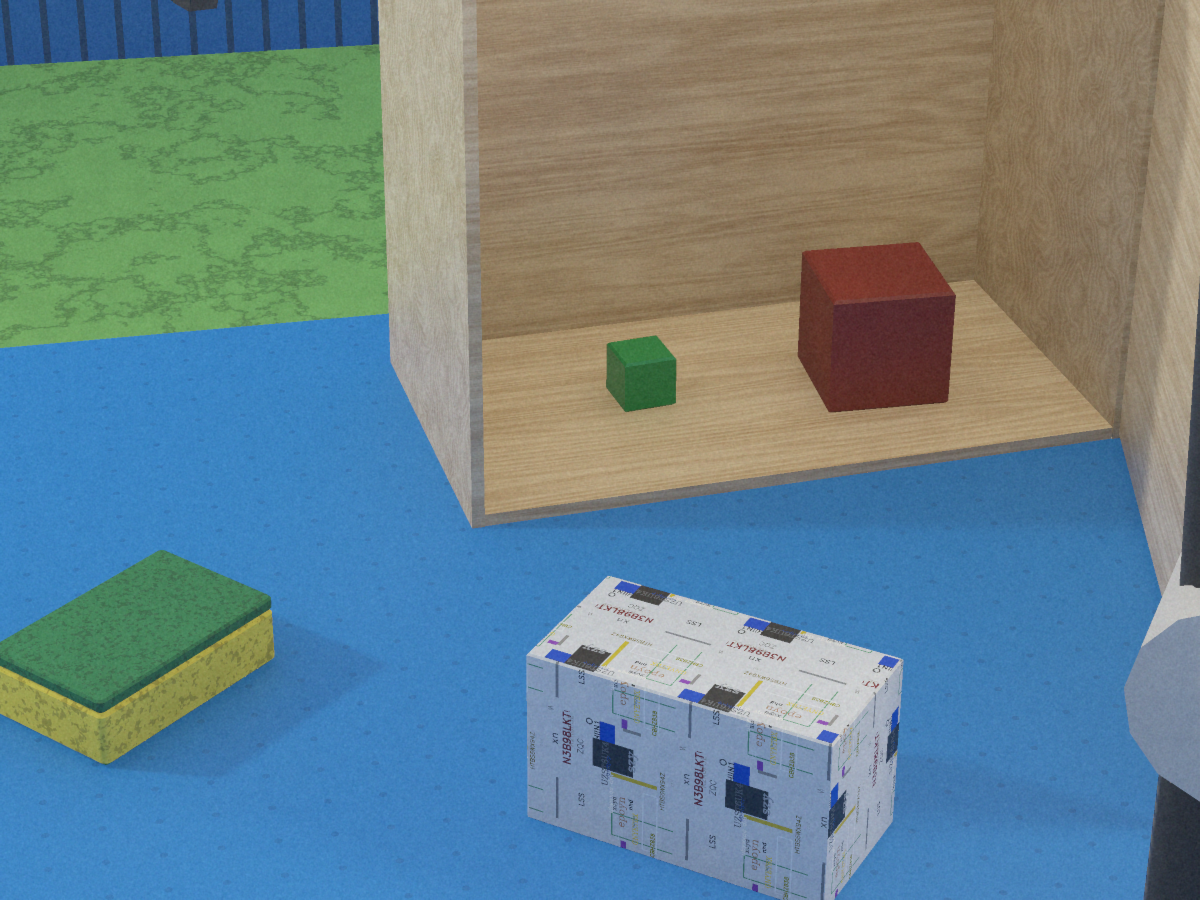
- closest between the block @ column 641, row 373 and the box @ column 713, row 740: the box
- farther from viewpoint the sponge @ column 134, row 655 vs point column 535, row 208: point column 535, row 208
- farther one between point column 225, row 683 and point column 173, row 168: point column 173, row 168
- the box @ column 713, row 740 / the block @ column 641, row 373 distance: 0.36 meters
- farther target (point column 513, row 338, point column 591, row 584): point column 513, row 338
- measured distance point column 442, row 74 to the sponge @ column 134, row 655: 0.29 meters
